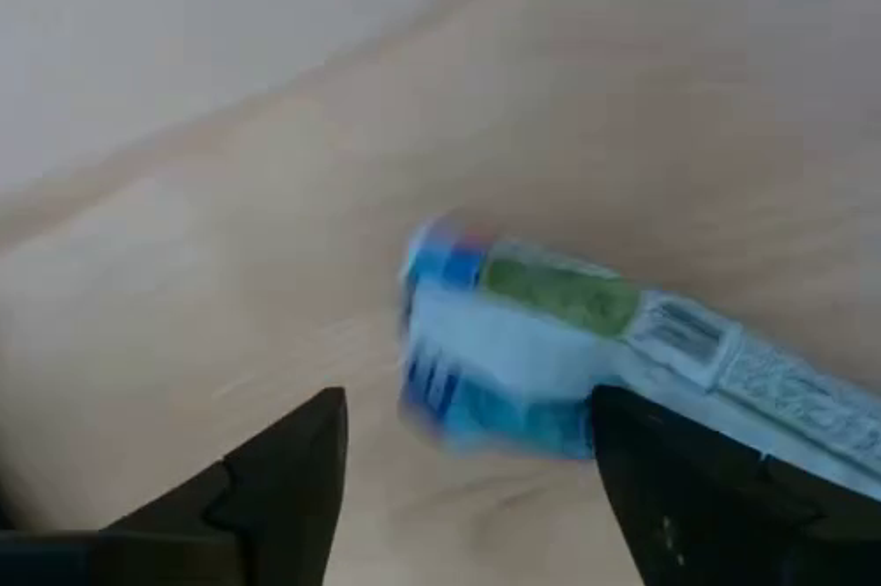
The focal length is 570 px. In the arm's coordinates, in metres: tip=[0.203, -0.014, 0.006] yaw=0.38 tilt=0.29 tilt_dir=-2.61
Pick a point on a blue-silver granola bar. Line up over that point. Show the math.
Blue-silver granola bar: at (533, 340)
Where the gripper would land: (470, 392)
Error right in the picture ≈ 0.012 m
Error up in the picture ≈ 0.013 m
Picture right, in the arm's axes = (cos(yaw), sin(yaw)) = (cos(0.38), sin(0.38)) = (0.929, 0.371)
Picture up, in the arm's axes = (-sin(yaw), cos(yaw)) = (-0.371, 0.929)
Move = error right × picture right + error up × picture up = 0.012 × (0.929, 0.371) + 0.013 × (-0.371, 0.929) = (0.006, 0.017) m
Target = tip + move = (0.203, -0.014) + (0.006, 0.017) = (0.209, 0.003) m
Distance to move = √(0.006² + 0.017²) = 0.018 m
Lined up before moving (within 0.02 m)? 0.018 < 0.02, so yes
